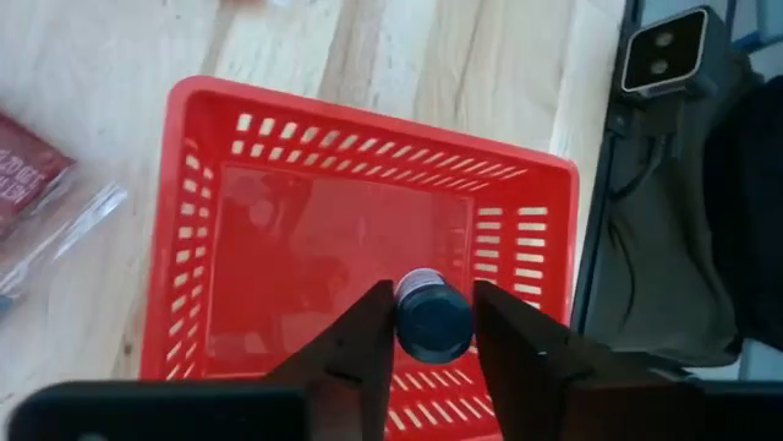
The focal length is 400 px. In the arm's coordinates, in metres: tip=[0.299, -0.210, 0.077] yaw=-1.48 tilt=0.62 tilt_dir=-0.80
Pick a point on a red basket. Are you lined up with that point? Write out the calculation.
Red basket: pixel (366, 116)
Going straight down, the gripper lands at: (431, 293)
Gap right in the picture ≈ -0.010 m
Gap up in the picture ≈ 0.053 m
Picture right, in the arm's axes = (cos(yaw), sin(yaw)) = (cos(-1.48), sin(-1.48)) = (0.091, -0.996)
Picture up, in the arm's axes = (-sin(yaw), cos(yaw)) = (0.996, 0.091)
Move = gap right × picture right + gap up × picture up = -0.010 × (0.091, -0.996) + 0.053 × (0.996, 0.091) = (0.052, 0.015) m
Goal = tip + move = (0.299, -0.210) + (0.052, 0.015) = (0.351, -0.195) m
Length of the move = √(0.052² + 0.015²) = 0.054 m
Lined up (within 0.02 m)? 0.054 ≥ 0.02, so no
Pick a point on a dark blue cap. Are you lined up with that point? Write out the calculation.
Dark blue cap: pixel (431, 320)
Going straight down, the gripper lands at: (431, 293)
Gap right in the picture ≈ -0.009 m
Gap up in the picture ≈ -0.004 m
Picture right, in the arm's axes = (cos(yaw), sin(yaw)) = (cos(-1.48), sin(-1.48)) = (0.091, -0.996)
Picture up, in the arm's axes = (-sin(yaw), cos(yaw)) = (0.996, 0.091)
Move = gap right × picture right + gap up × picture up = -0.009 × (0.091, -0.996) + (-0.004) × (0.996, 0.091) = (-0.005, 0.009) m
Goal = tip + move = (0.299, -0.210) + (-0.005, 0.009) = (0.294, -0.201) m
Length of the move = √((-0.005)² + 0.009²) = 0.010 m
Lined up (within 0.02 m)? 0.010 < 0.02, so yes
